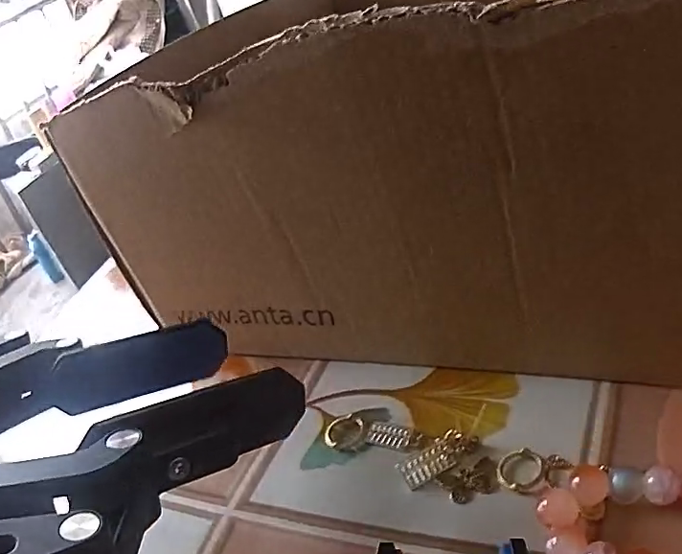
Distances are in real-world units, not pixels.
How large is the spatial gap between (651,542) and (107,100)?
0.590 feet

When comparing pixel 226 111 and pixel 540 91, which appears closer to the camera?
pixel 540 91

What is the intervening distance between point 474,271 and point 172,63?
0.19 metres

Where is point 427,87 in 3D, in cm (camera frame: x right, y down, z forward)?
(1.6, -3.9, 11.4)

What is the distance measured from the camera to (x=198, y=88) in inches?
5.48

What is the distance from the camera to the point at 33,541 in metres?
0.09

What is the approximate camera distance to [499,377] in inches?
6.38

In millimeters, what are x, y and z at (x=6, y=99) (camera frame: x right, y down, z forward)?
(-1480, -851, 2205)

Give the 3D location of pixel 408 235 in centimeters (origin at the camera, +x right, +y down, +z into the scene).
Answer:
(1.6, -1.0, 14.2)

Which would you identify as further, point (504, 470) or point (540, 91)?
point (504, 470)

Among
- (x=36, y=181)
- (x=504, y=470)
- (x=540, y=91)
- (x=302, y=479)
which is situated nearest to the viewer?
(x=540, y=91)

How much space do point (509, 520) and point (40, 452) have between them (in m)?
0.20

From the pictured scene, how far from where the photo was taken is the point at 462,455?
0.478 ft

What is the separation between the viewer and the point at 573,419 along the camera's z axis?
0.14 m

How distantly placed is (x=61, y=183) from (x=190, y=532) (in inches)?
57.67

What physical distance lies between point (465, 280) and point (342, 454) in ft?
0.20

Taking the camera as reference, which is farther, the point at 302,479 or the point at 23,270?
the point at 23,270

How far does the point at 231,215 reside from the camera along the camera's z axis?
0.17 meters

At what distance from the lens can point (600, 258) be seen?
120 mm

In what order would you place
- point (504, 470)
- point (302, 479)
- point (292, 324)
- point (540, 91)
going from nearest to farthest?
point (540, 91)
point (504, 470)
point (302, 479)
point (292, 324)

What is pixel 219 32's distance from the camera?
0.28 m

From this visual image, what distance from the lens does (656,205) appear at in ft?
0.35

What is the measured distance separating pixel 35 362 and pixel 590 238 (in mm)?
152
